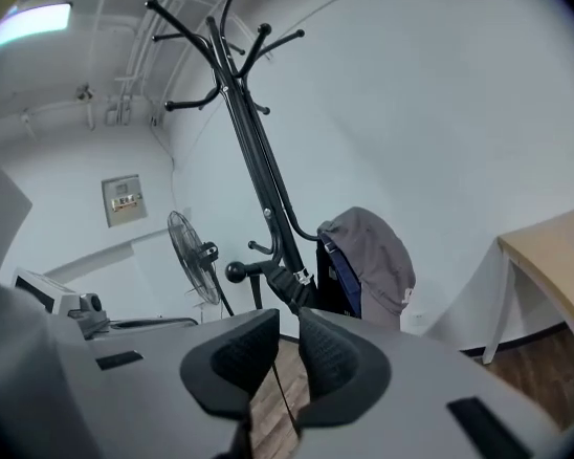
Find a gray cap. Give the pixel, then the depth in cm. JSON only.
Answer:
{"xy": [370, 259], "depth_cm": 23.4}

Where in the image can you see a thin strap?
(285, 400)

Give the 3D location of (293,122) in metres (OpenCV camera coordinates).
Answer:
(0.035, -0.557, 0.730)

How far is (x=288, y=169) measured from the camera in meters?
0.821

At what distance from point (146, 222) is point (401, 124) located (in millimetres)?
2114

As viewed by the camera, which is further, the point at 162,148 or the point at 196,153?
the point at 162,148

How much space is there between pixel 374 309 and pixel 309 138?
29.89 inches

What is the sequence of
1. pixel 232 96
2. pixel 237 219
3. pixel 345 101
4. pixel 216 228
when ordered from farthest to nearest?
pixel 216 228, pixel 237 219, pixel 345 101, pixel 232 96

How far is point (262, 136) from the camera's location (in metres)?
0.256

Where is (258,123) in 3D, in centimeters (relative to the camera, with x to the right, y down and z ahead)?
(-5.2, -19.3, 25.4)

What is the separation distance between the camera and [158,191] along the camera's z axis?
57.36 inches

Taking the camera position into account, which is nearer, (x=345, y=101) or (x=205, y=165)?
(x=345, y=101)

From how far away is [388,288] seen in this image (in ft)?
0.724

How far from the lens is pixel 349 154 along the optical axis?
2.106 feet

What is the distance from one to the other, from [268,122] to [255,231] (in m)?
0.696

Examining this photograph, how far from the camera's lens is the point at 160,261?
1378 millimetres

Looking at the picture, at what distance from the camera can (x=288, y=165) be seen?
0.814 meters

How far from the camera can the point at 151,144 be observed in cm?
139.5

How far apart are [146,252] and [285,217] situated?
1.761 metres
